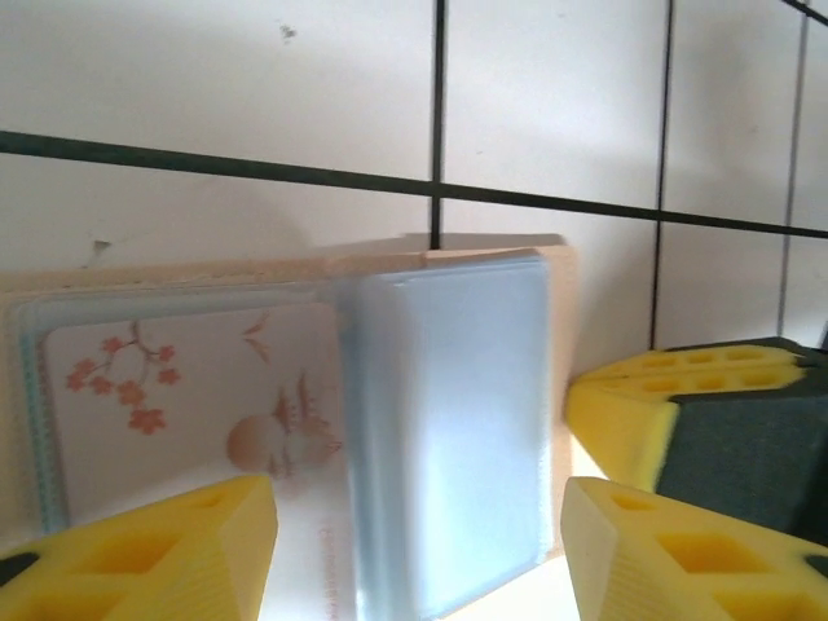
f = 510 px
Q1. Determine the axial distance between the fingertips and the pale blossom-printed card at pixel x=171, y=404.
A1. 15 mm

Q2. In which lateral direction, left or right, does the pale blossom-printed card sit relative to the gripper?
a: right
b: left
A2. b

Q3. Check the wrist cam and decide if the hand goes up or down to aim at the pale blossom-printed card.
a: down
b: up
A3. b

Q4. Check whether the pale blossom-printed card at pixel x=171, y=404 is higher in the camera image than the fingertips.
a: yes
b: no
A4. a

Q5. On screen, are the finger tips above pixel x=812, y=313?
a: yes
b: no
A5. b

